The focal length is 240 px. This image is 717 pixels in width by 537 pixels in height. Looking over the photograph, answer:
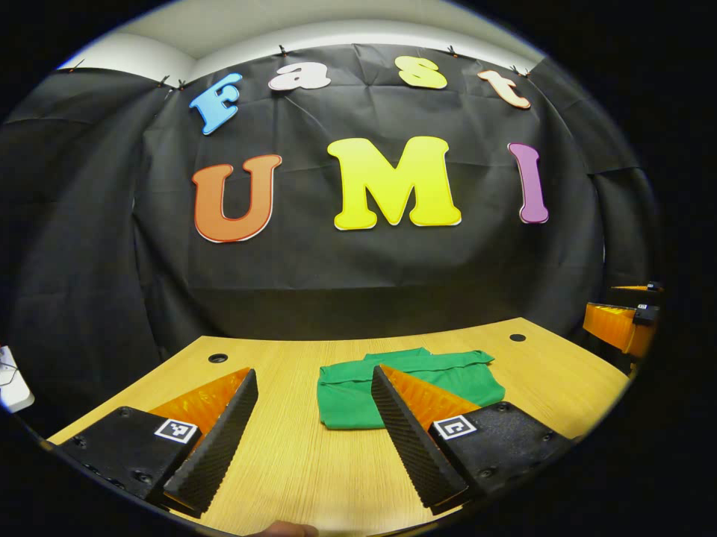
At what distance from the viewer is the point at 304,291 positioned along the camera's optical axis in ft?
1.936

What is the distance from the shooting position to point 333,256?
0.592 metres

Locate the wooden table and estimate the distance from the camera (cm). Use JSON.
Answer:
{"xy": [290, 455], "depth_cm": 21.9}

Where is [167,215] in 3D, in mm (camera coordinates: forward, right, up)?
(545, -575, 198)

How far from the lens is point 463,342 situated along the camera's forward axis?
1.858 ft

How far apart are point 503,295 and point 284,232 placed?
0.661m

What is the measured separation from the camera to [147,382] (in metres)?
0.299

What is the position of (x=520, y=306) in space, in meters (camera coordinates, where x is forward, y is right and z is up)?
(0.644, 0.539, -0.130)

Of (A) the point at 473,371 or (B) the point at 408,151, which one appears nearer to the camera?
(A) the point at 473,371

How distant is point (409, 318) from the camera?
0.618 m

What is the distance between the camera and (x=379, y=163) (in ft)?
1.891

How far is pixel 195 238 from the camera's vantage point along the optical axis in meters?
0.571

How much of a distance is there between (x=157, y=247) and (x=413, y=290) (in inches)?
30.15

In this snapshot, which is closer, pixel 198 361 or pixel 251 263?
pixel 198 361

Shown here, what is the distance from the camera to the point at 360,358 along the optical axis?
52.8cm

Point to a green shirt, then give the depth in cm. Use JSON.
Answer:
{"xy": [350, 391], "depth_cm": 38.6}

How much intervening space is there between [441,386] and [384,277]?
12.72 inches

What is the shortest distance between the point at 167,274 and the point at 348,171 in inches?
25.48

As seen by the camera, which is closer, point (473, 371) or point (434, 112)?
point (473, 371)
